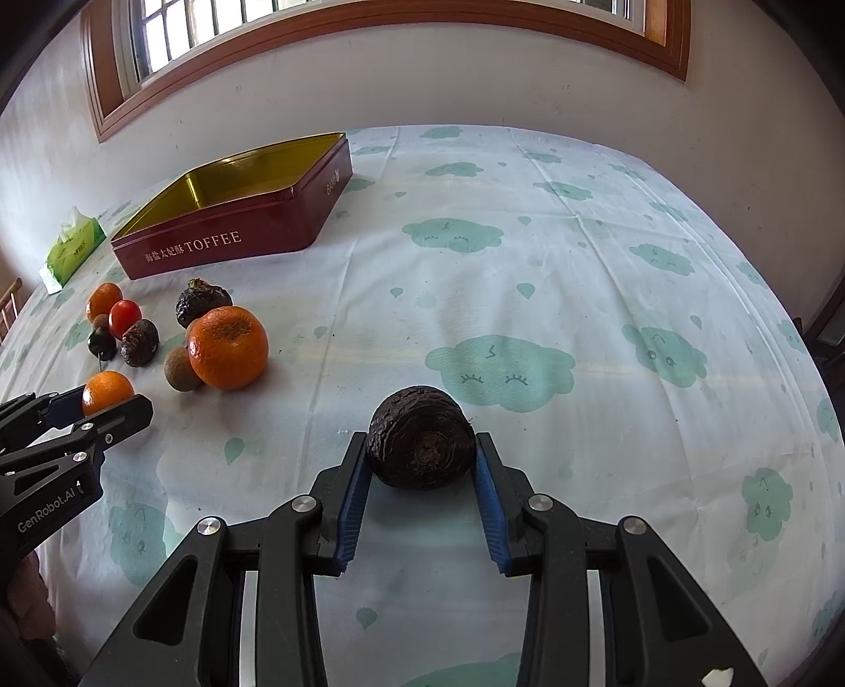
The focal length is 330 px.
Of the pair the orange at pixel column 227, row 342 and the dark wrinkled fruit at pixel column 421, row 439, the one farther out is the orange.
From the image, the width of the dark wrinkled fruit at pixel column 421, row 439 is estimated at 37 mm.
